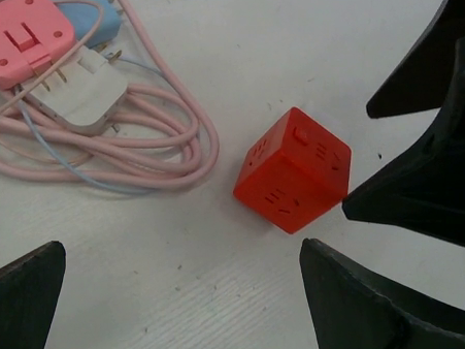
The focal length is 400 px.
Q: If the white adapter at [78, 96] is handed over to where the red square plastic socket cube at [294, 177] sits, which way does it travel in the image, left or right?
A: right
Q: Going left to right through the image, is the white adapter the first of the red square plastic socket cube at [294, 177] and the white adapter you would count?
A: yes
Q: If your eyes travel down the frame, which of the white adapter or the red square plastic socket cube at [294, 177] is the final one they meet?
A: the red square plastic socket cube
